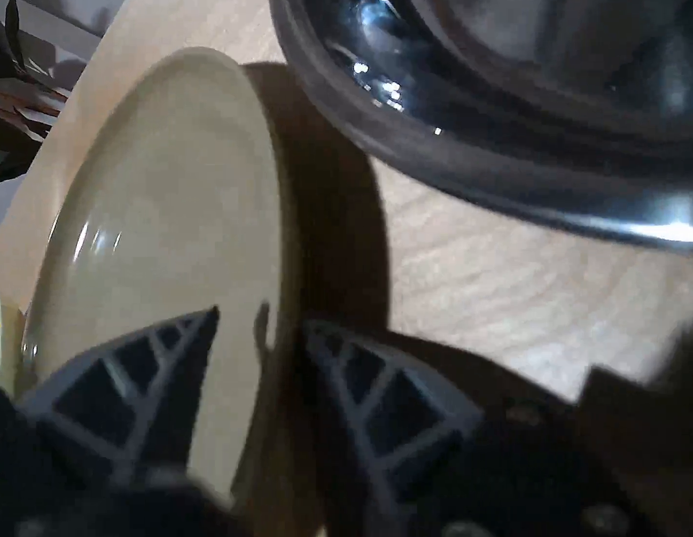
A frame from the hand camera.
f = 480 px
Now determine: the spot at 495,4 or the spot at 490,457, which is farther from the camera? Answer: spot at 495,4
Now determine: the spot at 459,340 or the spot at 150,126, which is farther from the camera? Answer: spot at 150,126
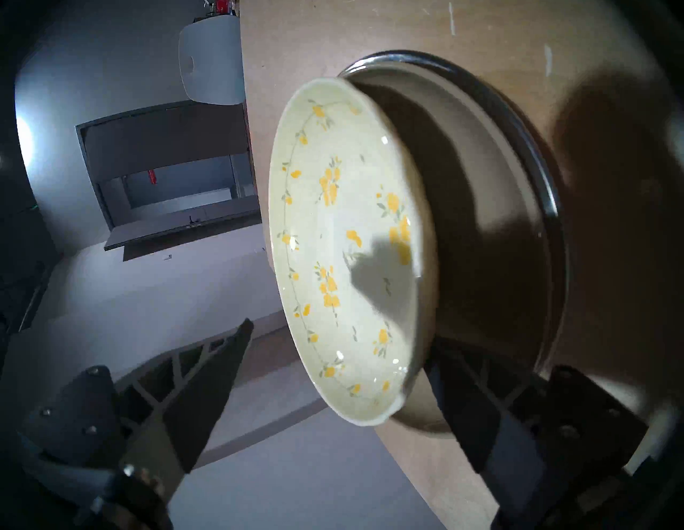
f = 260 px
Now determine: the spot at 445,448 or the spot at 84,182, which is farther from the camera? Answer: spot at 84,182
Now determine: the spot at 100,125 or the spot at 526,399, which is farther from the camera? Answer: spot at 100,125
